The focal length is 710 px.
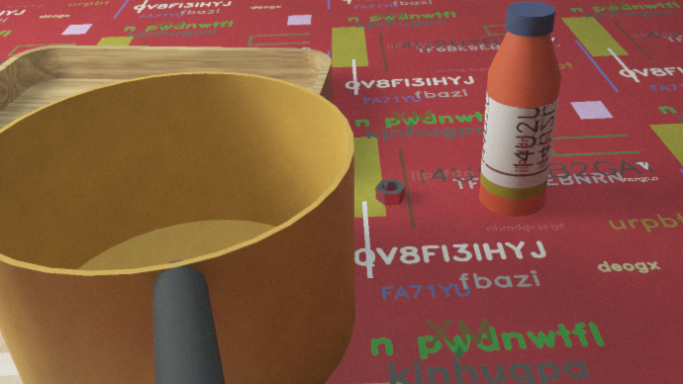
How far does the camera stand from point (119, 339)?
0.996 ft

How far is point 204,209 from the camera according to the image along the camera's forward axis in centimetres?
50.1

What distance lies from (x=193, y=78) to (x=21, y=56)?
339mm

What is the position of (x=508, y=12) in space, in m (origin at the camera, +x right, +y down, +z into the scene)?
(0.105, -0.113, 0.442)

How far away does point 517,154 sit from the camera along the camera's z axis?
475 millimetres

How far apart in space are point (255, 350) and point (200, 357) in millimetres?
101

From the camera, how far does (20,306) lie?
1.010 ft

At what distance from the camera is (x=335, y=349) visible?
381mm

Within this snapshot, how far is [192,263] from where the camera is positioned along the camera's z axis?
287 millimetres

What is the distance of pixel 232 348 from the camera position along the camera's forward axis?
32.0 centimetres

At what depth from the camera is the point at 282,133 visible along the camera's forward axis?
45.1cm

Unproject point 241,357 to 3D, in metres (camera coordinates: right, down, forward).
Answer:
(-0.046, 0.075, 0.326)

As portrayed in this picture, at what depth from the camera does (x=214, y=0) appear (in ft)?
3.092

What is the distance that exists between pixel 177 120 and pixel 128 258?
0.098m

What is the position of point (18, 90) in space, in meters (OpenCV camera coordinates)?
(-0.317, -0.100, 0.698)

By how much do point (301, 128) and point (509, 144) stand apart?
0.465ft

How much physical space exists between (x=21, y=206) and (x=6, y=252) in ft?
0.097
